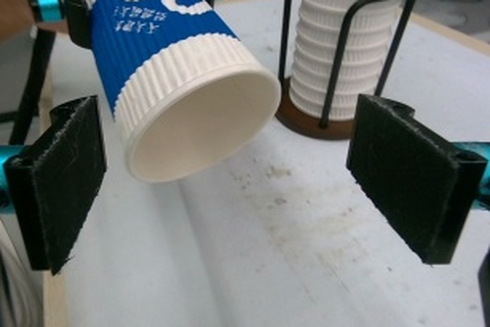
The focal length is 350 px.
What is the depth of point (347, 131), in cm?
30.9
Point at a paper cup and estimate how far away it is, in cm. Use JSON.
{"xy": [190, 88], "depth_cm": 11.4}
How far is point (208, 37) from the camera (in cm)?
12.9
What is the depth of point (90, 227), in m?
0.26
